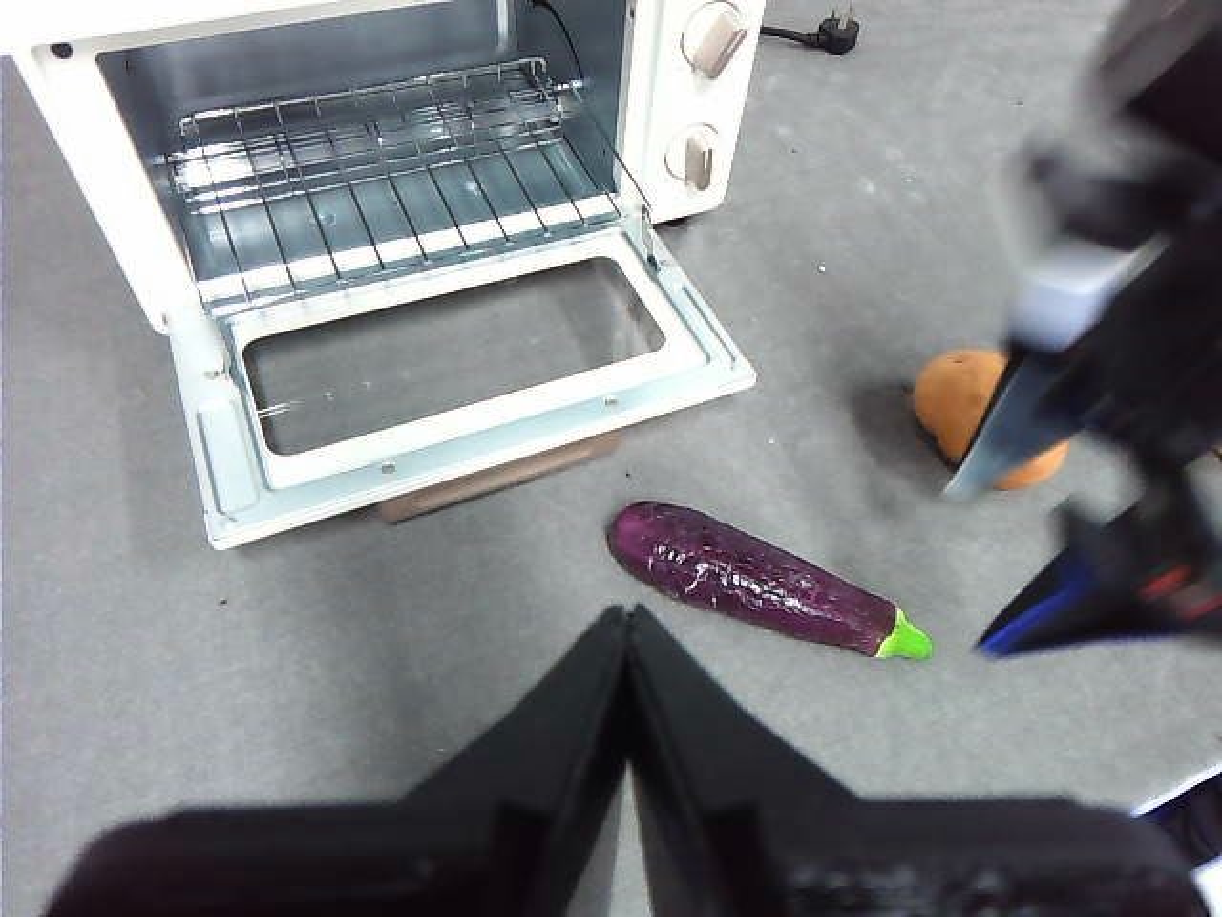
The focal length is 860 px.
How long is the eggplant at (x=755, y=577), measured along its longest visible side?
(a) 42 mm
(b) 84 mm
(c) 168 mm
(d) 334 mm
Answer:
c
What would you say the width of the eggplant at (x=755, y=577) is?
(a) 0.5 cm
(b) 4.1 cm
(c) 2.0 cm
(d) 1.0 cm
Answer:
b
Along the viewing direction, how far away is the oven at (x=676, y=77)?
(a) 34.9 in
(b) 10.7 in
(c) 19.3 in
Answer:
c
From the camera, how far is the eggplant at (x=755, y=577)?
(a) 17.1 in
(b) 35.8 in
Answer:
a
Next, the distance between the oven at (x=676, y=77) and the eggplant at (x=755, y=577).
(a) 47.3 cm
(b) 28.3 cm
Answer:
b
